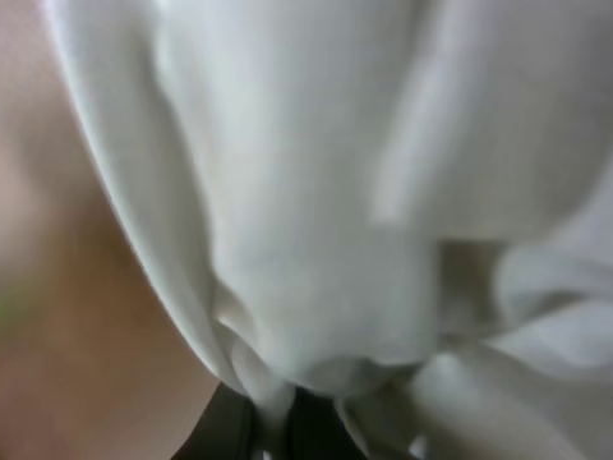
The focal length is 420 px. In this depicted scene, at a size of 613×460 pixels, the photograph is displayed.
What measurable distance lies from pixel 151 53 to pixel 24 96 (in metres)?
0.045

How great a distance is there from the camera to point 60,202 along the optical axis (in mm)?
115

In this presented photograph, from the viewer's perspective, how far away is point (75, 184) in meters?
0.109

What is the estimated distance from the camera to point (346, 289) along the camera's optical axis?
0.291ft

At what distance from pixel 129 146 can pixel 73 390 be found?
12.1cm

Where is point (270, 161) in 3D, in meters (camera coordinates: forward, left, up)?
(0.083, 0.007, 0.014)

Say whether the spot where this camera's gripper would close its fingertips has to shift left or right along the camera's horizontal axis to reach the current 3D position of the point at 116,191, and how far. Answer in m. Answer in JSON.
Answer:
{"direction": "left", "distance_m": 0.037}

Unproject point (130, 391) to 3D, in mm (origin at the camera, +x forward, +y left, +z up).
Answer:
(143, 63, -58)

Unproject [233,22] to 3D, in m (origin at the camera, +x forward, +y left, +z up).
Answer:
(0.075, 0.014, 0.038)

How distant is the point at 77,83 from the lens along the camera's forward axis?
9.0cm

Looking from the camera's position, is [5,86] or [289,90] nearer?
[289,90]

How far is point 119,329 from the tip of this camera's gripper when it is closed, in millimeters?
63

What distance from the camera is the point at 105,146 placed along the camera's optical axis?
9.3 centimetres

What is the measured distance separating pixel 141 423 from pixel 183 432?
0.021 meters

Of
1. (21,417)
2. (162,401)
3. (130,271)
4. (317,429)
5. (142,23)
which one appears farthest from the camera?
(21,417)

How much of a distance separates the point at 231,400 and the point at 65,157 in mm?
80

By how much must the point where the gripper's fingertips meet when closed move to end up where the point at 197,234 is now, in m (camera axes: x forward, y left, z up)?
(0.001, 0.017, 0.033)

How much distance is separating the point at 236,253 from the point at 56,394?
136mm

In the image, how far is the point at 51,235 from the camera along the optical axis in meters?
0.123

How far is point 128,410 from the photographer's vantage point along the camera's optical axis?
148 millimetres

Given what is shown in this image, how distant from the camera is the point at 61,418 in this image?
0.580 feet

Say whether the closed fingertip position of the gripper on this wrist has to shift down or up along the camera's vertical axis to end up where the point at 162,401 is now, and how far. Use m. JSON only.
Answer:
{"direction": "down", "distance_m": 0.025}

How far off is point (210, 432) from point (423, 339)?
4.7 centimetres

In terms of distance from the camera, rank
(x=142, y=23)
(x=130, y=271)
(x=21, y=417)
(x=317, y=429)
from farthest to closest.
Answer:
1. (x=21, y=417)
2. (x=130, y=271)
3. (x=142, y=23)
4. (x=317, y=429)

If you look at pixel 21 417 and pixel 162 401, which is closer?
pixel 162 401

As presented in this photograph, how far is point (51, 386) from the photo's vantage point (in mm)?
167

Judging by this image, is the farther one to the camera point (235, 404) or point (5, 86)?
point (5, 86)
